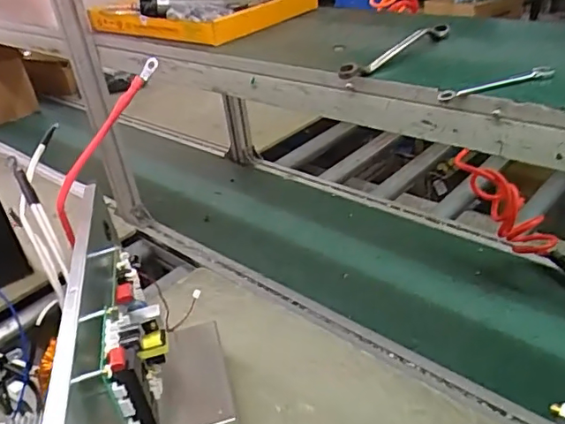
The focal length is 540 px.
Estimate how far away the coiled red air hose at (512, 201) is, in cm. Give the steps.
Edges: (457, 153), (548, 253)
True size parallel to the image plane: about 23.2 cm
Apparent size = sqrt((548 - 457)^2 + (253 - 153)^2) = 135 px
Depth = focal length * true size / apparent size = 540 * 23.2 / 135 = 92.8 cm
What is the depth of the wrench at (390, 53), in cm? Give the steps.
Edges: (339, 77), (449, 26)
True size parallel to the image plane: about 15.4 cm
Apparent size = sqrt((449 - 339)^2 + (77 - 26)^2) = 121 px
Depth = focal length * true size / apparent size = 540 * 15.4 / 121 = 68.7 cm
